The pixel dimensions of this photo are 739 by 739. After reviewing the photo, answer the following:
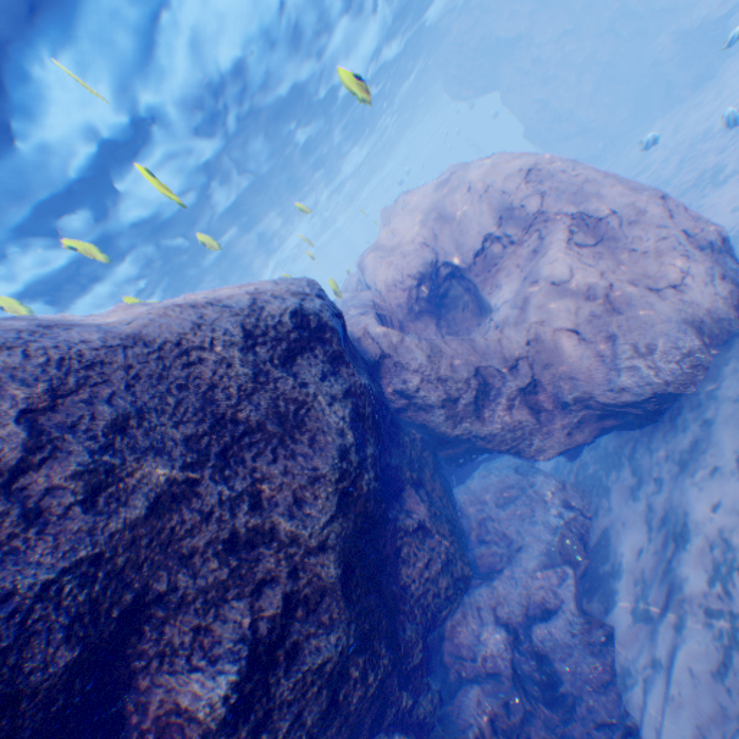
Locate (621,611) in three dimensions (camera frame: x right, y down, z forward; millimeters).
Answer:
(3460, 3321, 6091)

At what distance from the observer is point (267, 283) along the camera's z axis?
5.33m

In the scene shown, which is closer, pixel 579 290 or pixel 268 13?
pixel 579 290

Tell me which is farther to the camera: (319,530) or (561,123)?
(561,123)

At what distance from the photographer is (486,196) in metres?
8.82

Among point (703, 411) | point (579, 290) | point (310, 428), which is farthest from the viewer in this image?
point (579, 290)

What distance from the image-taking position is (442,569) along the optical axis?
19.7 ft

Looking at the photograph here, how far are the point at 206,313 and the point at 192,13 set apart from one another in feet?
31.3

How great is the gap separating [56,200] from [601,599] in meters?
13.8

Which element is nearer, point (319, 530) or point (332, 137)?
point (319, 530)

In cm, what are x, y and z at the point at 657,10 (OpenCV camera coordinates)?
(1570, -1945, 2509)

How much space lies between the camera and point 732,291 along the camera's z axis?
21.7 feet

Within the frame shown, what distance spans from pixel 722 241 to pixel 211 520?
8308 millimetres

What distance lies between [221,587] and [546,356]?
18.9ft

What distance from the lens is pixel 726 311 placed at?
6534 millimetres

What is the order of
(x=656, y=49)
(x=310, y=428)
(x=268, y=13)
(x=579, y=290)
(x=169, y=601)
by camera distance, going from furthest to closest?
(x=656, y=49), (x=268, y=13), (x=579, y=290), (x=310, y=428), (x=169, y=601)

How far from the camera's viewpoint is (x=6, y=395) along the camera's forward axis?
3489 mm

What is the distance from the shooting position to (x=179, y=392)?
4159 millimetres

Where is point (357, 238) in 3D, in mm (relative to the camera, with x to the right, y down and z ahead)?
(-1740, -21246, 75941)

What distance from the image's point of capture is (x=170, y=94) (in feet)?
38.6

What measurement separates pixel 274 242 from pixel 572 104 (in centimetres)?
2045

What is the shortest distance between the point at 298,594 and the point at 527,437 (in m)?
4.71

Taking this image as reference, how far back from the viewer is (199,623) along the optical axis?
3.55m
